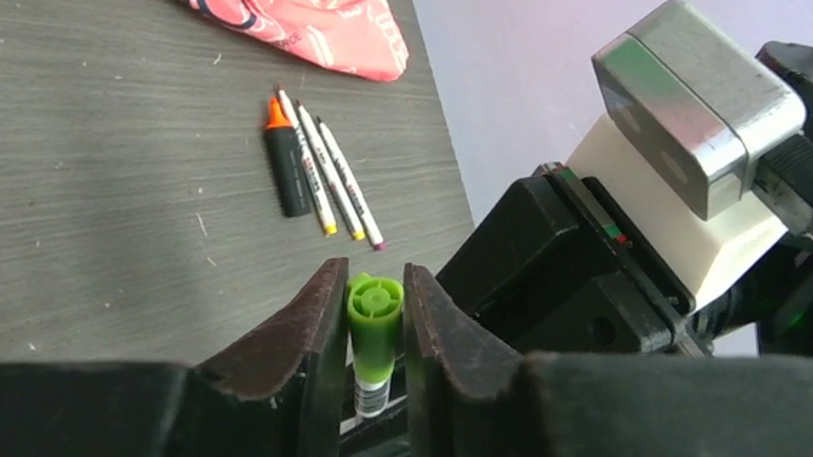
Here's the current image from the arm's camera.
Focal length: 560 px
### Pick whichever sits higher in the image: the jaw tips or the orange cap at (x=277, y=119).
the orange cap at (x=277, y=119)

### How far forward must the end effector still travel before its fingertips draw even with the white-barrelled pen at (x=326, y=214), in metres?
about 0.217 metres

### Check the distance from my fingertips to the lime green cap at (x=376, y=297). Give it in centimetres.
about 2.8 centimetres

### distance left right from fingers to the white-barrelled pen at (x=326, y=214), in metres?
left 0.046 metres

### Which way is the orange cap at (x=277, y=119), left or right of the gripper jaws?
left

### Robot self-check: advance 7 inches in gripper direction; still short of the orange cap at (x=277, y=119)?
yes

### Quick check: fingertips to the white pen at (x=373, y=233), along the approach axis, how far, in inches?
about 9.1 inches

